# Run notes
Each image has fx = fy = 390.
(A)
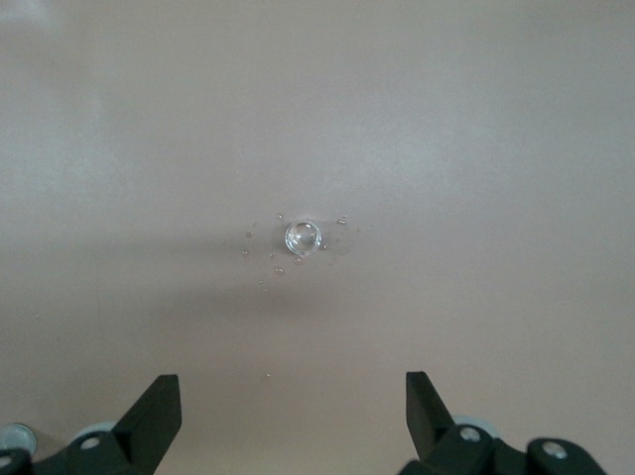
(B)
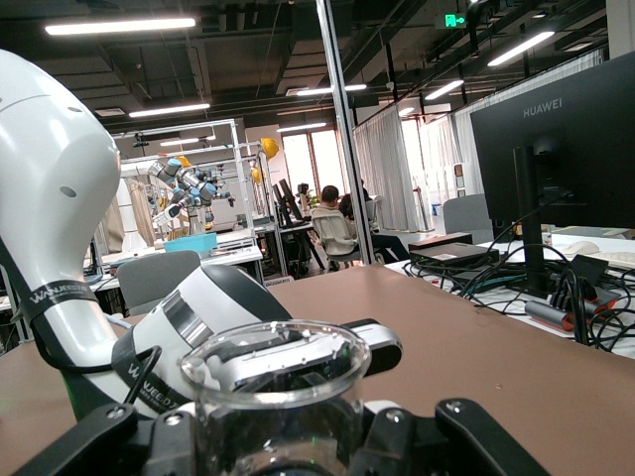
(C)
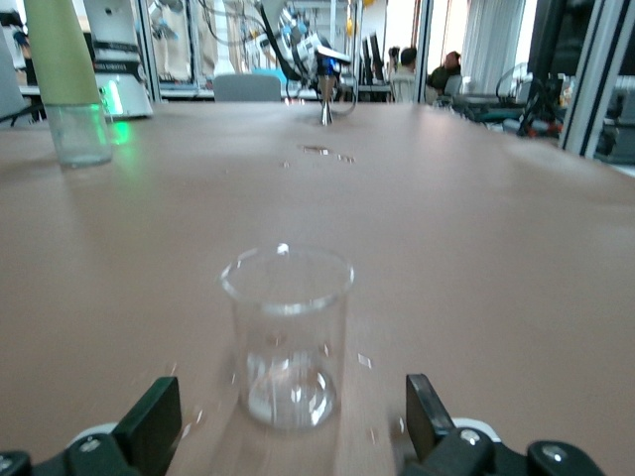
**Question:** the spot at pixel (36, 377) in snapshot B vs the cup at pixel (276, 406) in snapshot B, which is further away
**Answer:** The spot at pixel (36, 377) in snapshot B is the farther one.

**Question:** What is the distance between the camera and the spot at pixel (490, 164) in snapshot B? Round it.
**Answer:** About 41 in from the camera.

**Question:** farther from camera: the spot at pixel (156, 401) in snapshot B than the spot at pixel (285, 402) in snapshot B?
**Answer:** yes

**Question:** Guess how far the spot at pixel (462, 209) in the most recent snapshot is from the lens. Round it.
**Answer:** I'd estimate 16 in.

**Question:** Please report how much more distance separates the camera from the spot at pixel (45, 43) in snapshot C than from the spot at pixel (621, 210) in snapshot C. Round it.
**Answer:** The spot at pixel (45, 43) in snapshot C is 3 in farther back.

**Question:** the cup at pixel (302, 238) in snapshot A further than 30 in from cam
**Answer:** no

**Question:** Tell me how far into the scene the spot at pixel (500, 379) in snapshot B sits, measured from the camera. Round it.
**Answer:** Its depth is about 21 in.

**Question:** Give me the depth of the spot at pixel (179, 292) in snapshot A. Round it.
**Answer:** It's about 25 in away.

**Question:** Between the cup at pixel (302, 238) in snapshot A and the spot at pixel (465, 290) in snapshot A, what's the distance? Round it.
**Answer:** 11 in or so.

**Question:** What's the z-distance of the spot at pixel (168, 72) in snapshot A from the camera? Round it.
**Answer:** Roughly 23 in from the viewpoint.

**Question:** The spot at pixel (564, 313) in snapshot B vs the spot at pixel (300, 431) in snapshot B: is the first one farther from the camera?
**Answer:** yes

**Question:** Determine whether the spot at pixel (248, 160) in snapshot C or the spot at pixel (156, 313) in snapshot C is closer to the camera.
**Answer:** It's the spot at pixel (156, 313) in snapshot C.

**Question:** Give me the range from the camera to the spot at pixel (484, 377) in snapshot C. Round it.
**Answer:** Approximately 7 in.

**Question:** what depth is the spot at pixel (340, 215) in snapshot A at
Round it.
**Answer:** About 24 in from the camera.

